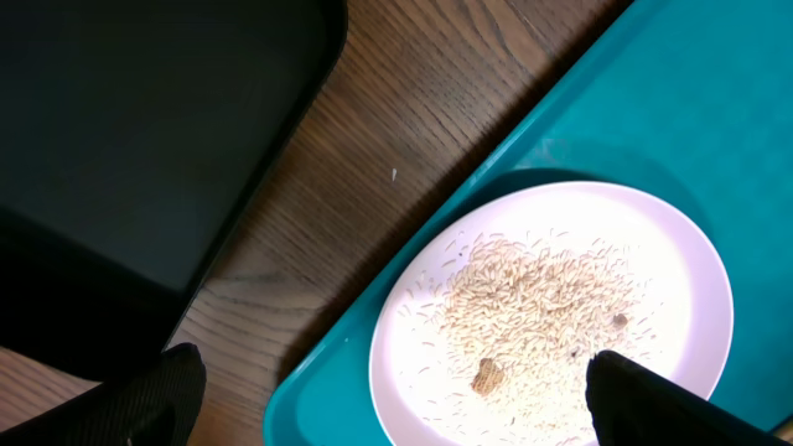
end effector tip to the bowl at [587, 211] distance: 13.6 cm
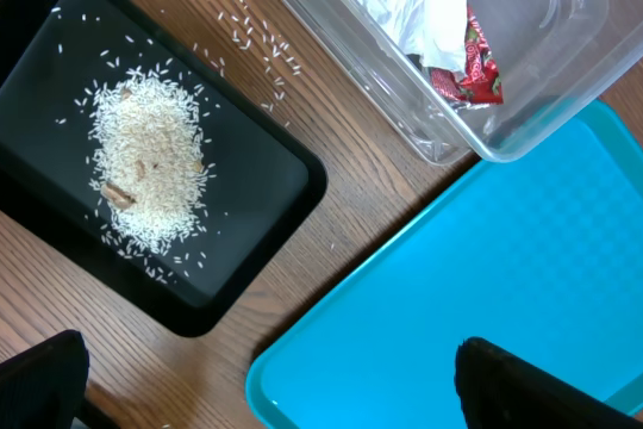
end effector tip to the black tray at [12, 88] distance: 33.8 cm
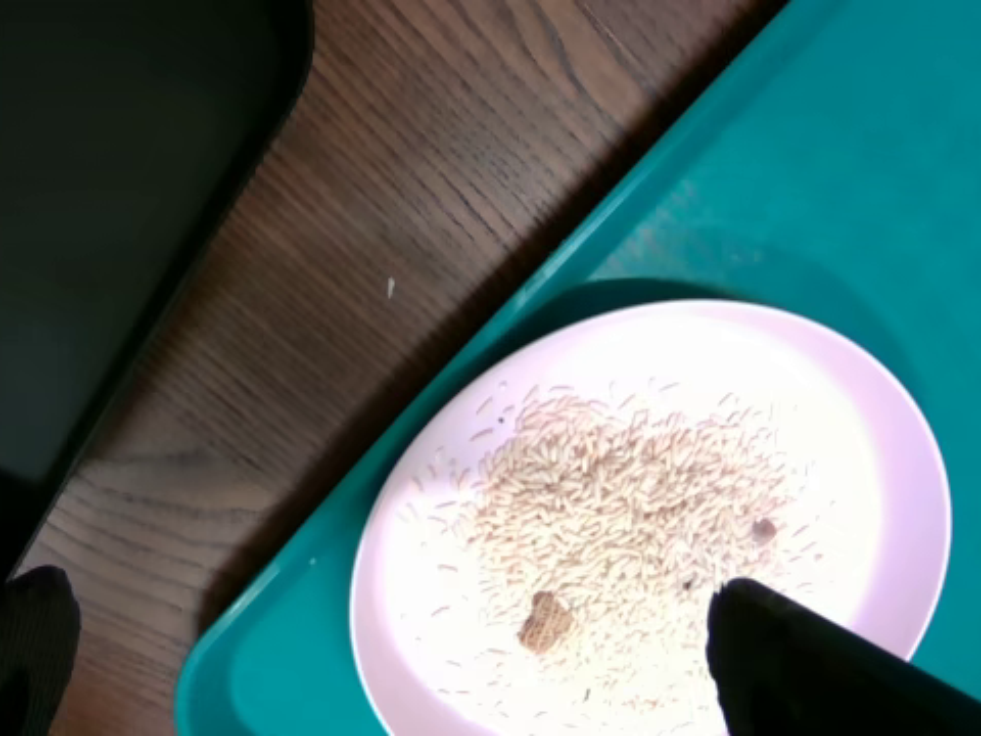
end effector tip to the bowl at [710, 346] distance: 13.6 cm
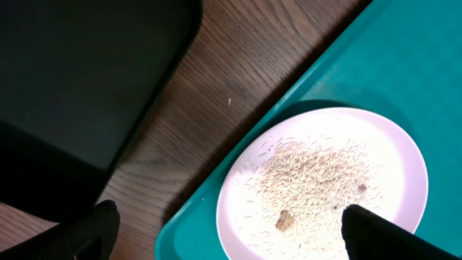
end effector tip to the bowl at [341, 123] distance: 13.5 cm
